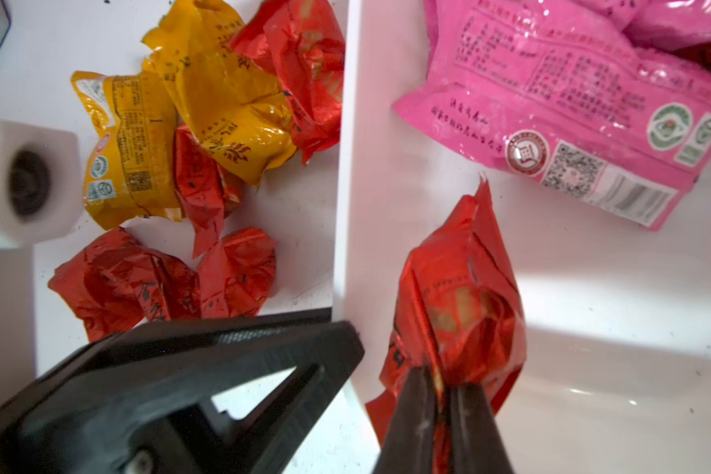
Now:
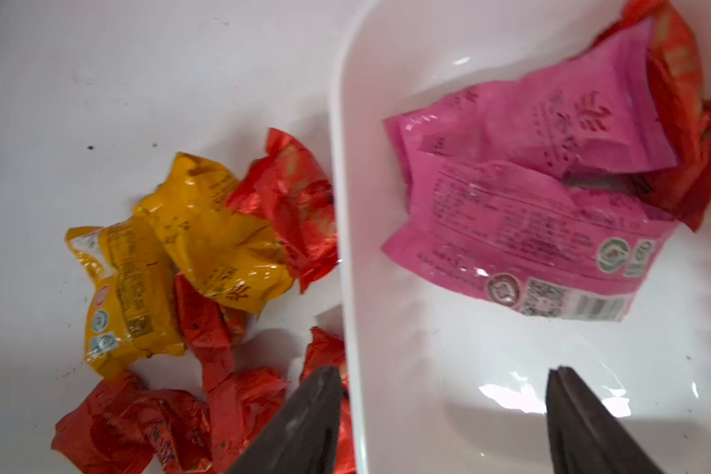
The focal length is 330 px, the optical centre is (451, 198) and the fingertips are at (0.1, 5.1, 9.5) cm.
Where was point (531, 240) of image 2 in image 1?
[572, 91]
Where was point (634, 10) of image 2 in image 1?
out of view
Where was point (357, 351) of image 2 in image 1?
[348, 201]
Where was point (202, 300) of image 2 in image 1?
[202, 161]
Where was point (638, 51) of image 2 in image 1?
out of view
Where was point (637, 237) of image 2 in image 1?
[705, 109]
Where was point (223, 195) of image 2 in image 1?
[231, 37]
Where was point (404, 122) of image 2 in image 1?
out of view
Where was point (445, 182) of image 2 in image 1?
[478, 21]
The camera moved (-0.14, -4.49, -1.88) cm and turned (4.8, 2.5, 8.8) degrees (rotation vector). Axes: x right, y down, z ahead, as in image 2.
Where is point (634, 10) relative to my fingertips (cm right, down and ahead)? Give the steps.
Match in image 1: out of view, so can't triangulate
Estimated depth ~ 14.7 cm
Right of the camera ~ 8.2 cm
Down from the camera ~ -7.9 cm
Offset = (right, down, depth) - fingertips = (8.2, -7.9, 14.7) - (0.1, 5.1, 9.5) = (8.1, -13.0, 5.2) cm
Would closing now pinch that exact spot? no
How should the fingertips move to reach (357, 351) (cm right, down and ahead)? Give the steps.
Match in image 1: (348, 201)
Lens distortion: small, but non-square pixels can throw off triangulation
Estimated depth ~ 15.1 cm
Right of the camera ~ -4.3 cm
Down from the camera ~ 6.5 cm
Offset = (right, down, depth) - fingertips = (-4.3, 6.5, 15.1) - (0.1, 5.1, 9.5) = (-4.4, 1.4, 5.6) cm
Would closing now pinch that exact spot? no
